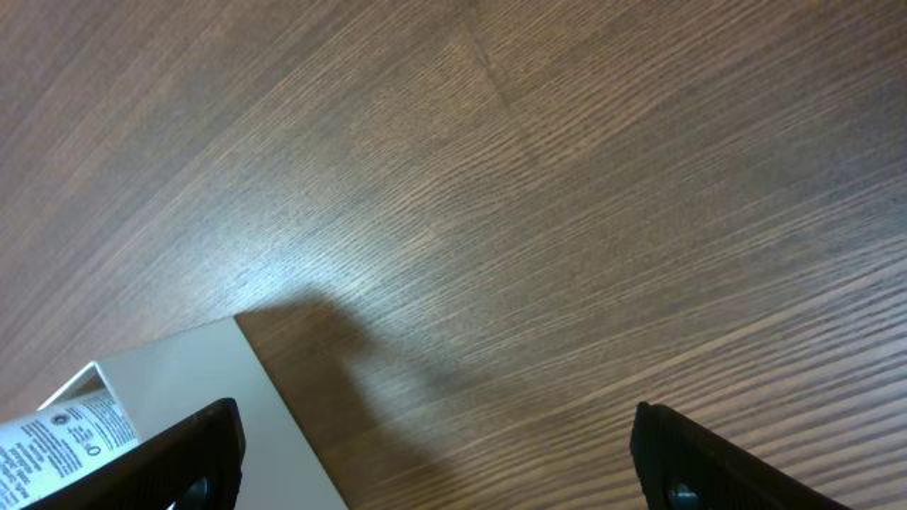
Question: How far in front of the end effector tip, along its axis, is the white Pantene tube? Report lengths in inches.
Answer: 4.1 inches

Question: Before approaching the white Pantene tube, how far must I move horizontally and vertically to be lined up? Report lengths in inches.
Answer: 8.1 inches to the left, then 4.7 inches down

